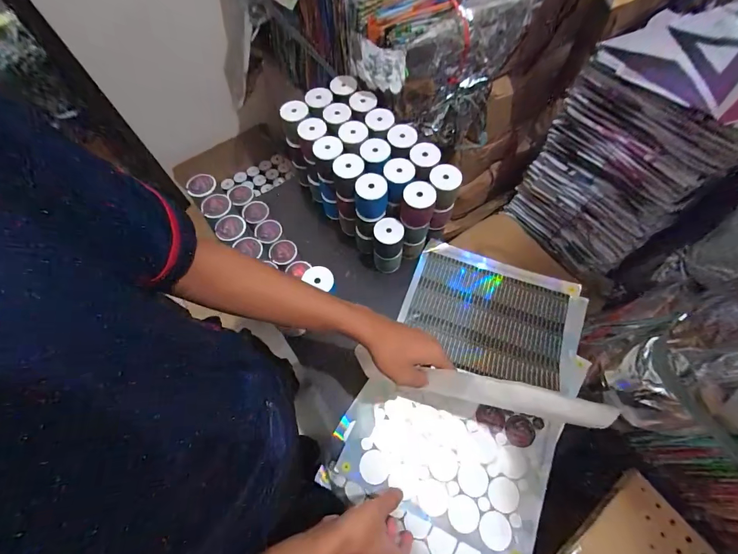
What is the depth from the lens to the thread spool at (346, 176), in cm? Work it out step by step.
Edge pixels: (348, 153), (348, 199)
True span across the view ≈ 8.7 cm
Apparent span = 199 - 153 = 46 px
Focal length ≈ 330 px
Depth = focal length · true span / apparent span = 330 · 8.7 / 46 = 62.4 cm
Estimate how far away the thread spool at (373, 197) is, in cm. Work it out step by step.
Edge pixels: (371, 172), (371, 222)
True span across the view ≈ 9.1 cm
Apparent span = 222 - 172 = 50 px
Depth = focal length · true span / apparent span = 330 · 9.1 / 50 = 60.1 cm
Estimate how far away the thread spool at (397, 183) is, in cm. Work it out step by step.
Edge pixels: (398, 157), (398, 204)
True span across the view ≈ 8.5 cm
Apparent span = 204 - 157 = 47 px
Depth = focal length · true span / apparent span = 330 · 8.5 / 47 = 59.7 cm
